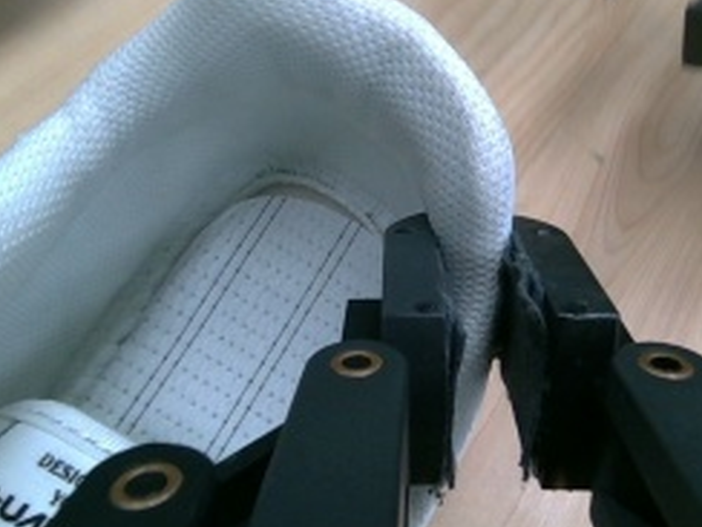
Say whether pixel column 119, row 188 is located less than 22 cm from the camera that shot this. Yes
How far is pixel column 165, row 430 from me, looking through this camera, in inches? It's about 6.1 in away.
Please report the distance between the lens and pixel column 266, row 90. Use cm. 11.3 cm.
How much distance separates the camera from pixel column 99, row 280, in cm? It's roughly 14.9 cm from the lens.
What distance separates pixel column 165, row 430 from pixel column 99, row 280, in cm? I'd say 3.9 cm.
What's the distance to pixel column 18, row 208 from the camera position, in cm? I'd say 10.3 cm.
